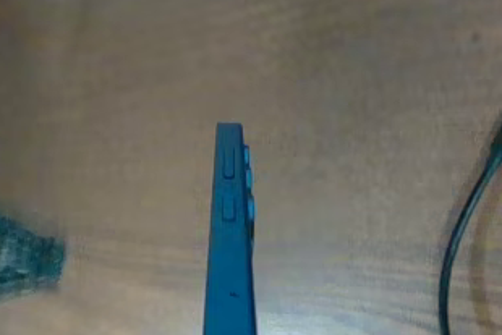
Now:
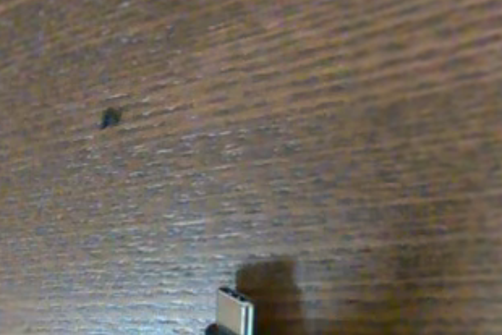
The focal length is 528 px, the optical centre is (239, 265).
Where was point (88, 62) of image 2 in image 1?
[466, 15]
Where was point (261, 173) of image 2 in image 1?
out of view
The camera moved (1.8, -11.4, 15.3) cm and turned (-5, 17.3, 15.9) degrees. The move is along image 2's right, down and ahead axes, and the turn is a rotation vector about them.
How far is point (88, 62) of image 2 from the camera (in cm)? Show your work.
In image 1: (466, 15)
Lens distortion: small
Corrected for the turn = (466, 15) rotated by (5, -17.3, -15.9) degrees = (222, -58)
Shift in x = 222 - 88 = 134 px
Pixels from centre = 222 - 239 = -17 px
Depth = (focal length × move right - pixels from centre × move ahead) / shift = (528 × 1.8 - (-17) × 15.3) / 134 = (950.4 - (-260.1)) / 134 = 1210.5 / 134 = 9.0 cm
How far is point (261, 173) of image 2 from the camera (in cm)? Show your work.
In image 1: out of view, so can't triangulate
Depth by eye ≈ 8.1 cm
